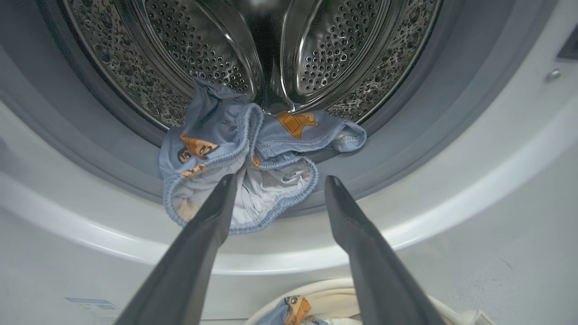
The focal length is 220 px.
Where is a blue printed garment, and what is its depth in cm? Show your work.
Location: (235, 141)
Edges: (161, 145), (315, 185)
Span in the image = √((315 − 161)² + (185 − 145)²) = 159 px
Real span ≈ 15.3 cm
Depth = focal length × real span ÷ span in the image = 220 × 15.3 ÷ 159 = 21.2 cm
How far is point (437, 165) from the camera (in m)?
0.189
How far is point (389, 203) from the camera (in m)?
0.222
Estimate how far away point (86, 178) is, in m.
0.178
